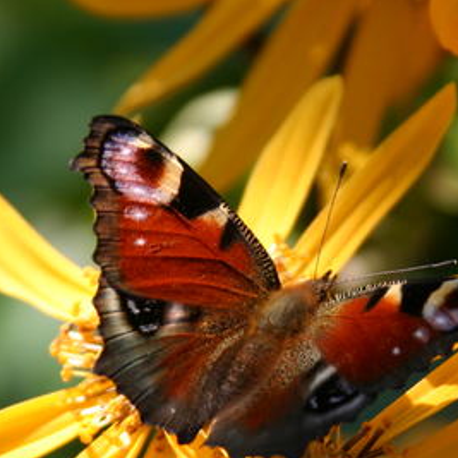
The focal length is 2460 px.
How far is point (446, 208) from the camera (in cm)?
35.9
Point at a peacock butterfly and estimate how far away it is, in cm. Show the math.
Pixel: (242, 314)
Opposite edges: (98, 246), (403, 379)
Span in pixels = √((403 − 98)² + (379 − 246)²) = 333 px
Real span ≈ 3.9 cm
Distance = focal length × real span ÷ span in pixels = 2460 × 3.9 ÷ 333 = 28.8 cm
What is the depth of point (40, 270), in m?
0.310
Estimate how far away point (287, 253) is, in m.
0.304
